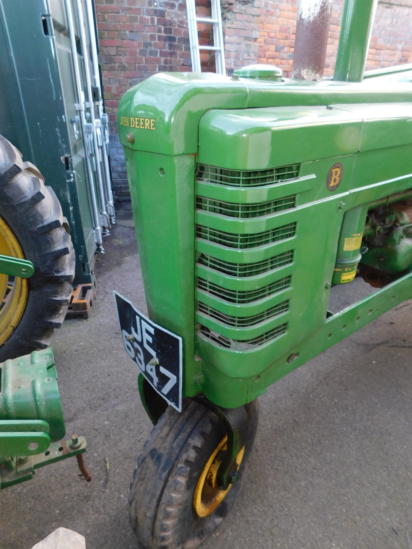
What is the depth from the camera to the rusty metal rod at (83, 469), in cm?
152.3
